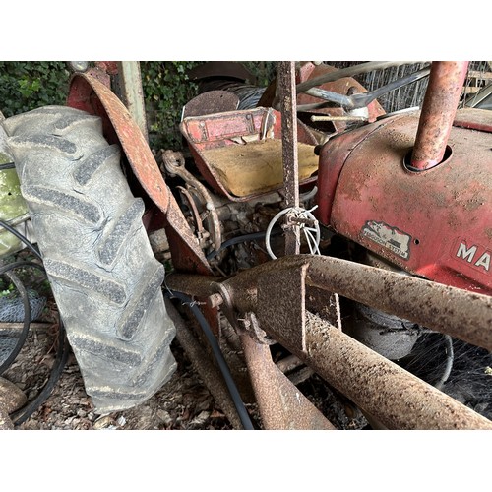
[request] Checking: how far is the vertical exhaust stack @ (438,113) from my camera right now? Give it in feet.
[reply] 4.5
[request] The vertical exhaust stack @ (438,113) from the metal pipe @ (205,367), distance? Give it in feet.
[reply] 3.8
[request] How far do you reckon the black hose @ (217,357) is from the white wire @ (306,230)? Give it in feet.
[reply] 1.8
